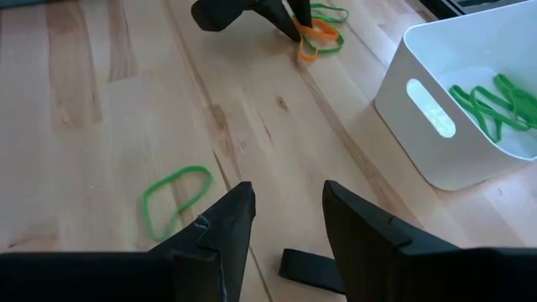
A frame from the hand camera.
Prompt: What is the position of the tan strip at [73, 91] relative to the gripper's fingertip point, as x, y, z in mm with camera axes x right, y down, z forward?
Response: (-206, -77, 164)

